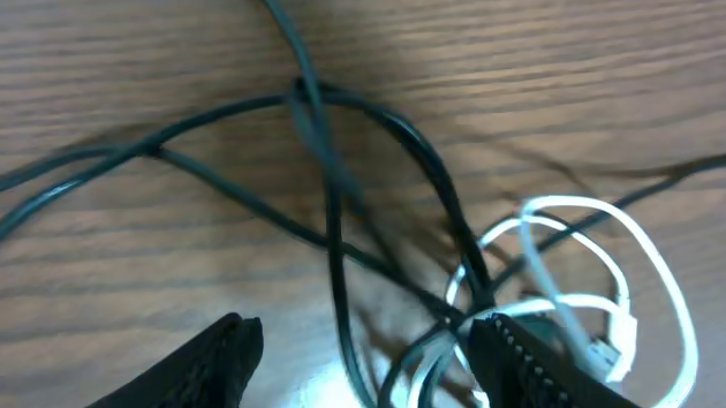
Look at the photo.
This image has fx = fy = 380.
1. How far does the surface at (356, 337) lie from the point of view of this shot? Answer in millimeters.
160
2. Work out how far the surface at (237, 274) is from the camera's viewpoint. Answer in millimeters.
154
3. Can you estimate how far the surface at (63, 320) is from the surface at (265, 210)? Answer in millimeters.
88
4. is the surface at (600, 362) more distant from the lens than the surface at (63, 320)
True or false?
true
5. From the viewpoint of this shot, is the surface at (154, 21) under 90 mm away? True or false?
false
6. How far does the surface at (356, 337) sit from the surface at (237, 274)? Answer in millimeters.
56
